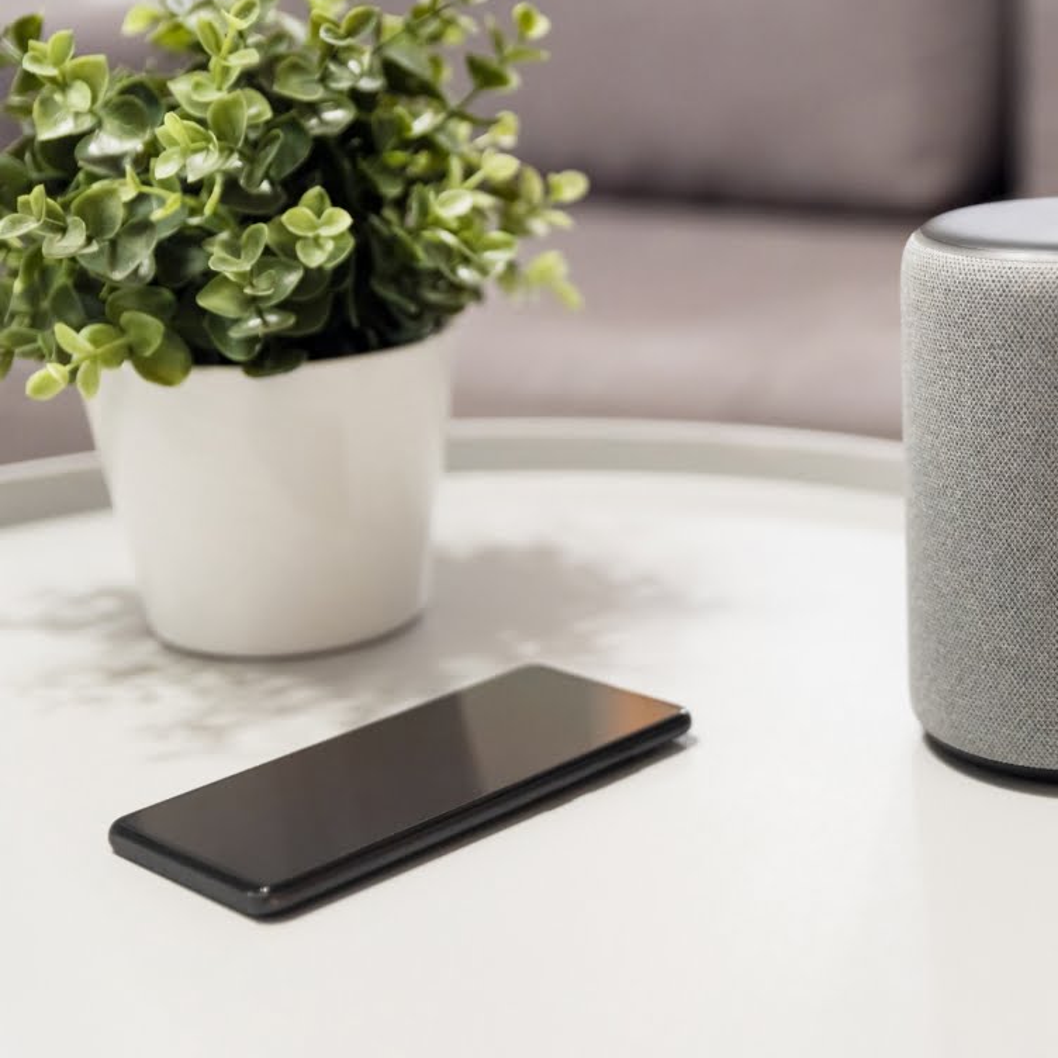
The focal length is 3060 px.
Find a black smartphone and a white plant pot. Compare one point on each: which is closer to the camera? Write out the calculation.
Black smartphone: pixel (390, 787), depth ≈ 82.3 cm
White plant pot: pixel (277, 497), depth ≈ 91.0 cm
Comparison: 82.3 < 91.0
Closer to the camera: black smartphone
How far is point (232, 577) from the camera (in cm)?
91.7
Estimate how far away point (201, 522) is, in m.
0.912
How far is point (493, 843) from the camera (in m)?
0.809
